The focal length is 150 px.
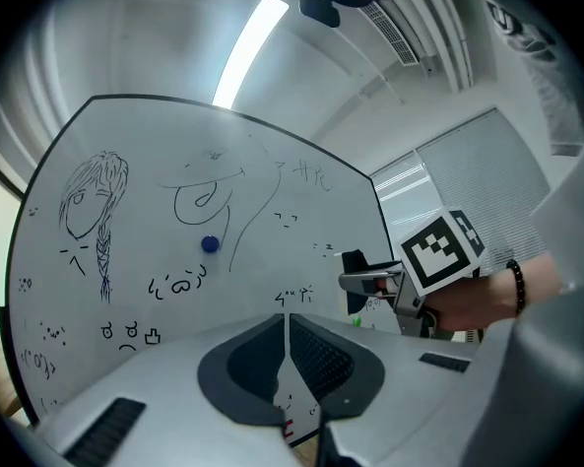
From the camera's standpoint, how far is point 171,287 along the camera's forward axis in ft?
0.610

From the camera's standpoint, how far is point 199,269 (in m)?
0.218

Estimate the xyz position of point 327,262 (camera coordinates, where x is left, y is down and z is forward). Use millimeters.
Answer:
(-91, 75, 372)

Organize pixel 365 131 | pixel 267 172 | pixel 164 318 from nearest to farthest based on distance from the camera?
pixel 164 318
pixel 267 172
pixel 365 131

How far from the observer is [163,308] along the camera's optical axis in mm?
168

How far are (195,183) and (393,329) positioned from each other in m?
0.780

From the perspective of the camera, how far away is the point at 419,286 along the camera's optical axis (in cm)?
11.5

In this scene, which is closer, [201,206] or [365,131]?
[201,206]

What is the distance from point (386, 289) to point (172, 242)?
325 millimetres

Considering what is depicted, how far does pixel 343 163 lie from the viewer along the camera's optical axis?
2.025 feet

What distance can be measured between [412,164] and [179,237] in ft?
6.936

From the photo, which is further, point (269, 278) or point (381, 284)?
point (269, 278)

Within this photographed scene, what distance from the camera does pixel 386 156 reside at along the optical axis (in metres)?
1.648

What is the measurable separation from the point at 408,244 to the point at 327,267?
25.0 centimetres

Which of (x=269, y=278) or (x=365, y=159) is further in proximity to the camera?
(x=365, y=159)

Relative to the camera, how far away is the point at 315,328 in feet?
0.260

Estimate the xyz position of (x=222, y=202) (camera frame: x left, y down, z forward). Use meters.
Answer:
(0.137, -0.062, 0.275)

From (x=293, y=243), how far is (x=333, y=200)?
9.18 inches

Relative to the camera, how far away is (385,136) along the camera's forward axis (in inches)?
63.74

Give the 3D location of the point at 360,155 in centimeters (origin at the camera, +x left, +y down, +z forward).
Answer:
(-101.4, -117.1, 195.5)

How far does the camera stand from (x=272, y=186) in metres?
0.354

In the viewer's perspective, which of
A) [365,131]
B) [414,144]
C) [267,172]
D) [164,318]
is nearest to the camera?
[164,318]

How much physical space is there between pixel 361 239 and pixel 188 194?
516mm
